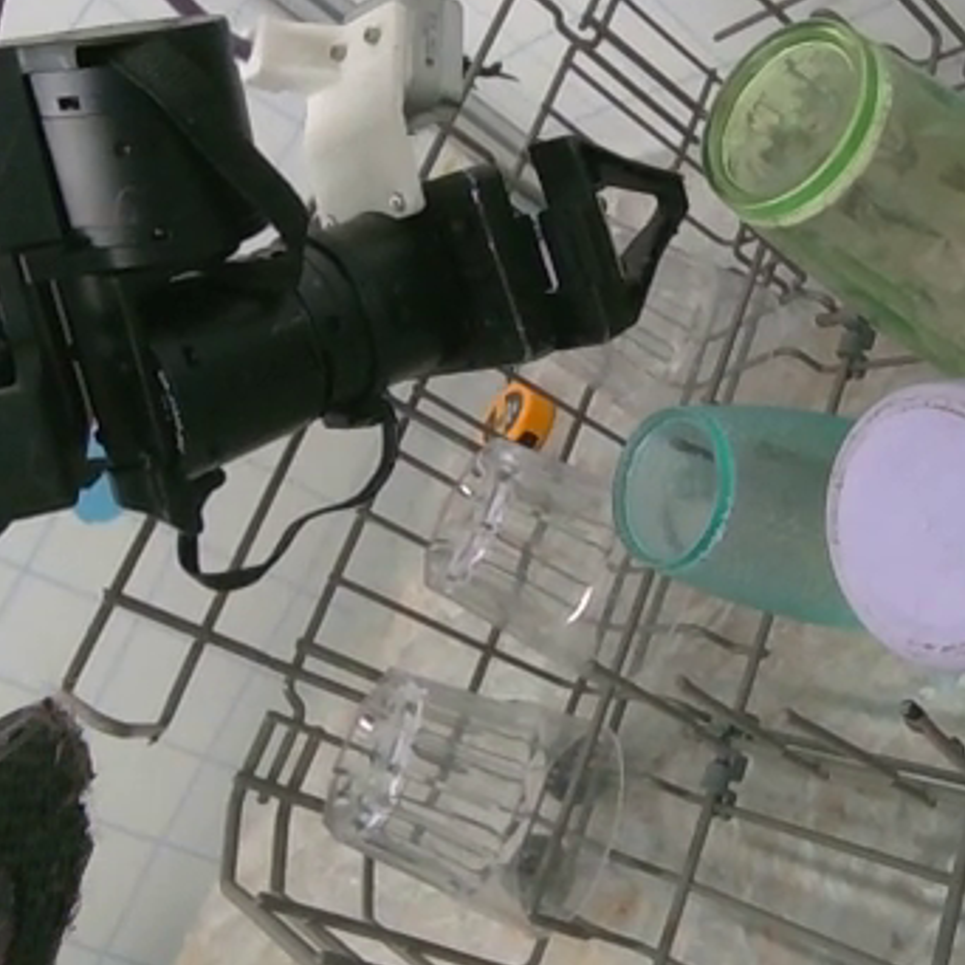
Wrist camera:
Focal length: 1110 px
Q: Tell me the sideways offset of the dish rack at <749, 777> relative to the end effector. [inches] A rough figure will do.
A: Maybe 2 in right.
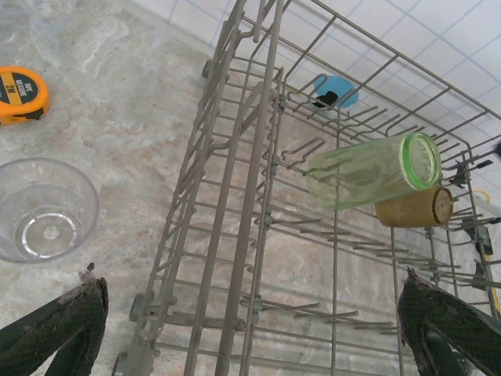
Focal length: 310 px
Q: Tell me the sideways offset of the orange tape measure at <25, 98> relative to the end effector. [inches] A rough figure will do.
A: Maybe 9 in left.
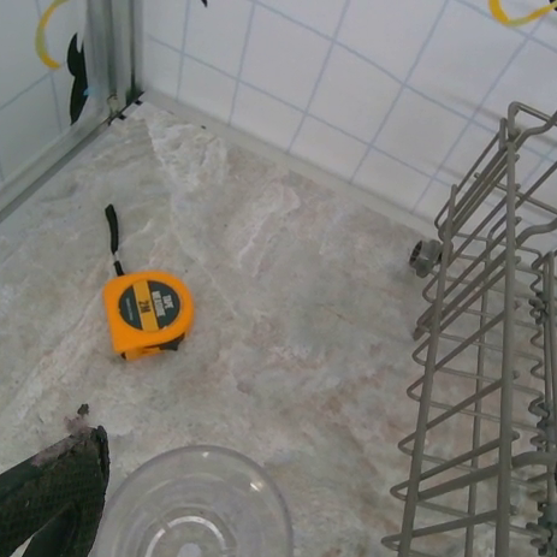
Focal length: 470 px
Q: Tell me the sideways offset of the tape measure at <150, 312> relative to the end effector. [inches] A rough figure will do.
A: Maybe 5 in left.
